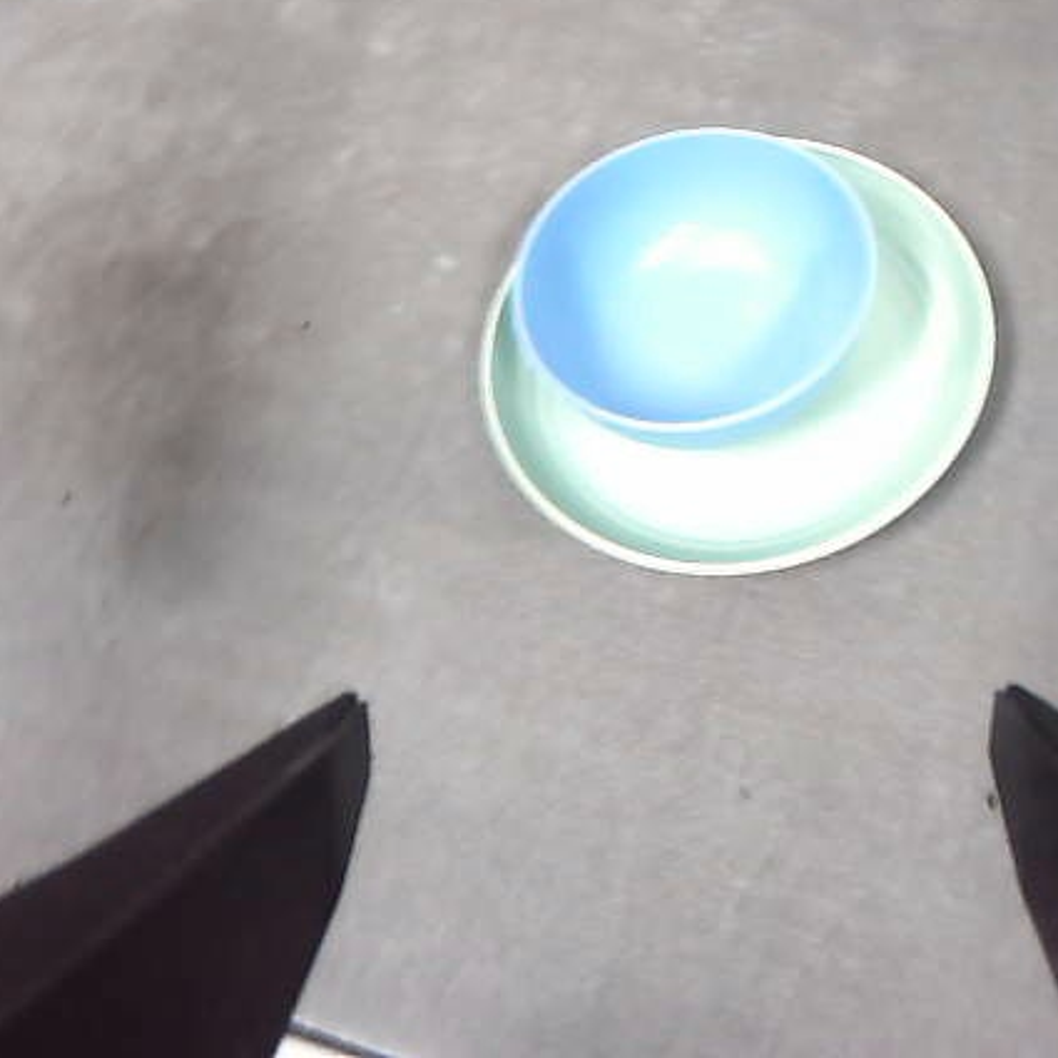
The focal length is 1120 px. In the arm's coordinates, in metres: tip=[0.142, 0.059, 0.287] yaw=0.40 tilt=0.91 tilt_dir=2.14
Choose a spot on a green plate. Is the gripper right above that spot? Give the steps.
Green plate: at (860, 474)
Going straight down, the gripper lands at: (854, 979)
Gap right in the picture ≈ 0.015 m
Gap up in the picture ≈ 0.172 m
Picture right, in the arm's axes = (cos(yaw), sin(yaw)) = (cos(0.40), sin(0.40)) = (0.921, 0.389)
Picture up, in the arm's axes = (-sin(yaw), cos(yaw)) = (-0.389, 0.921)
Move = gap right × picture right + gap up × picture up = 0.015 × (0.921, 0.389) + 0.172 × (-0.389, 0.921) = (-0.053, 0.164) m
Goal = tip + move = (0.142, 0.059) + (-0.053, 0.164) = (0.089, 0.223) m
Distance to move = √((-0.053)² + 0.164²) = 0.172 m
Lined up (within 0.02 m)? 0.172 ≥ 0.02, so no
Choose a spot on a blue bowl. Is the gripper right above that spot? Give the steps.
Blue bowl: at (695, 282)
Going straight down, the gripper lands at: (854, 979)
Gap right in the picture ≈ -0.047 m
Gap up in the picture ≈ 0.271 m
Picture right, in the arm's axes = (cos(yaw), sin(yaw)) = (cos(0.40), sin(0.40)) = (0.921, 0.389)
Picture up, in the arm's axes = (-sin(yaw), cos(yaw)) = (-0.389, 0.921)
Move = gap right × picture right + gap up × picture up = -0.047 × (0.921, 0.389) + 0.271 × (-0.389, 0.921) = (-0.149, 0.231) m
Goal = tip + move = (0.142, 0.059) + (-0.149, 0.231) = (-0.007, 0.290) m
Distance to move = √((-0.149)² + 0.231²) = 0.275 m
Lined up (within 0.02 m)? 0.275 ≥ 0.02, so no
